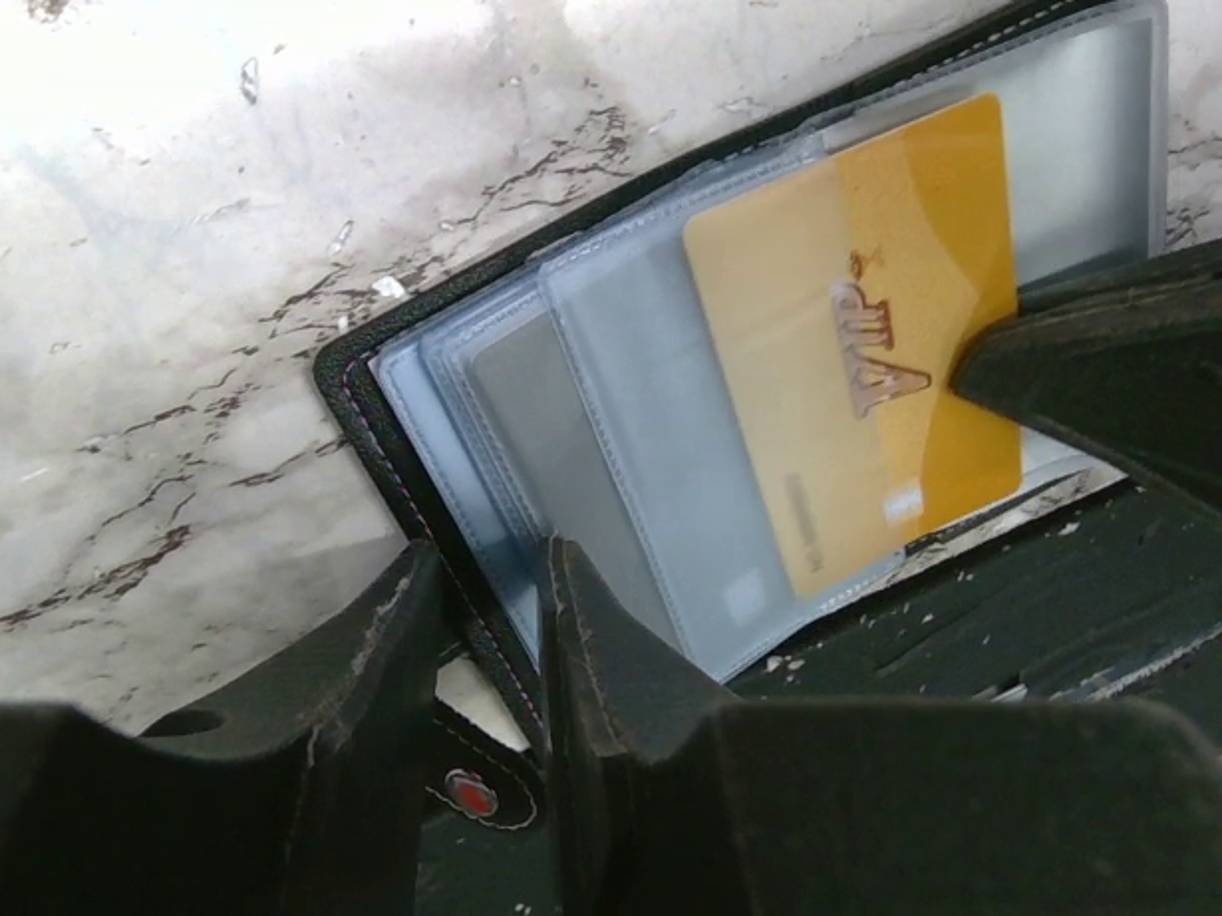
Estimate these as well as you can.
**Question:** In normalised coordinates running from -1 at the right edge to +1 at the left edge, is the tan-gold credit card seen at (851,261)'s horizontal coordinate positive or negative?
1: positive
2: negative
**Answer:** 2

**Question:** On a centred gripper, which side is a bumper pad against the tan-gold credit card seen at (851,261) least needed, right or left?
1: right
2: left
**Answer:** 2

